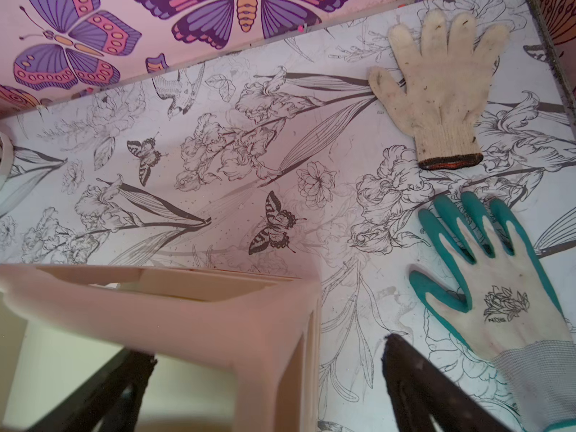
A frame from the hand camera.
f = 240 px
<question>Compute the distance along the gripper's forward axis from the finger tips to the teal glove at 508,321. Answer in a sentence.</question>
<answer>The approach-axis offset between the TCP and the teal glove at 508,321 is 116 millimetres.</answer>
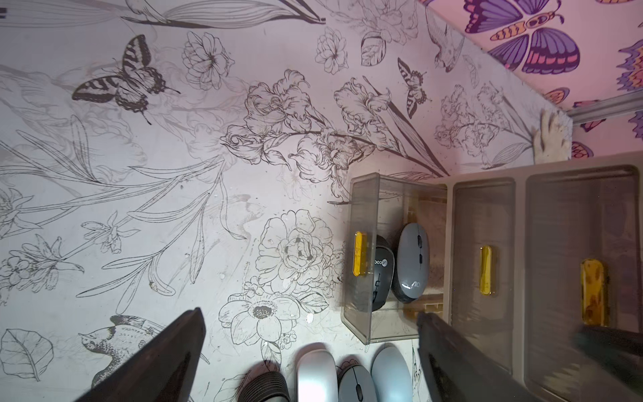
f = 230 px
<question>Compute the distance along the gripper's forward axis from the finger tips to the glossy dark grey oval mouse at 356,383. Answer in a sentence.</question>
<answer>The approach-axis offset between the TCP and the glossy dark grey oval mouse at 356,383 is 103 millimetres.</answer>
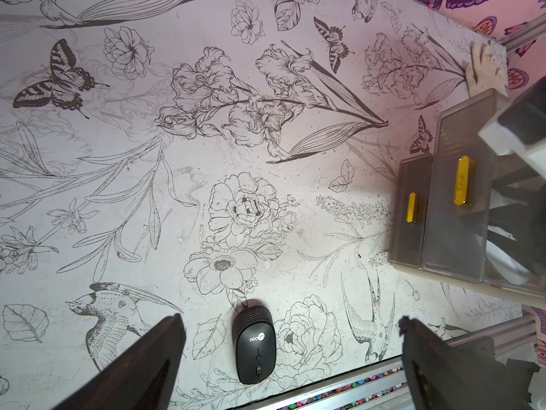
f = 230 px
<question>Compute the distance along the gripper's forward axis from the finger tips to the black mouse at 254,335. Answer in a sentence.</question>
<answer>The approach-axis offset between the TCP and the black mouse at 254,335 is 137 millimetres.</answer>
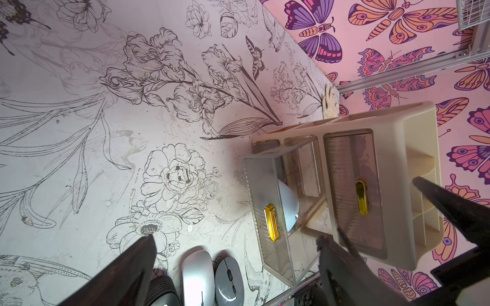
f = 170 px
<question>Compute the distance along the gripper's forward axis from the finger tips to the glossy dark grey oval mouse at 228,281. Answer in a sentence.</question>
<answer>The approach-axis offset between the TCP and the glossy dark grey oval mouse at 228,281 is 114 millimetres.</answer>
